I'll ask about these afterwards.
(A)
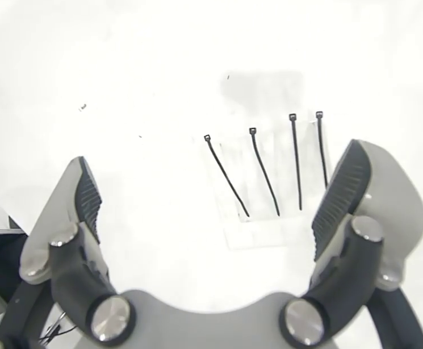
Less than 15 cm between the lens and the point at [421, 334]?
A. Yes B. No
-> A
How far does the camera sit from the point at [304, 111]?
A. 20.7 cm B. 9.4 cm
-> A
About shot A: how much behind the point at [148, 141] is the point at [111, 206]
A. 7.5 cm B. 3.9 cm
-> B
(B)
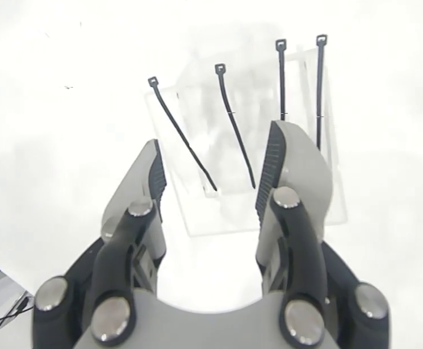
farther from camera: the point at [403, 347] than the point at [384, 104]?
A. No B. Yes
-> B
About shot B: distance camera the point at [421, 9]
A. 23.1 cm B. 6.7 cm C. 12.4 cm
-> C
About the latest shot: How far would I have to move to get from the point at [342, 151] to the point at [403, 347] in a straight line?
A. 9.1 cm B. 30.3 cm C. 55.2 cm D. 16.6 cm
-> D
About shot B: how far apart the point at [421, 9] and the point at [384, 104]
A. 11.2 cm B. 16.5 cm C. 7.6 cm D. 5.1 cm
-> D
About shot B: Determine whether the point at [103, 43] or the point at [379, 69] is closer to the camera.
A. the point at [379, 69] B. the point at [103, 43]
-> A
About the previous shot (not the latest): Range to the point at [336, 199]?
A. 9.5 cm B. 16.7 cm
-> A
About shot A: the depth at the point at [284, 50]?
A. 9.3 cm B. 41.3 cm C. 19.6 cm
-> C
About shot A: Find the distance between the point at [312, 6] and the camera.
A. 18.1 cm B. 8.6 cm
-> A
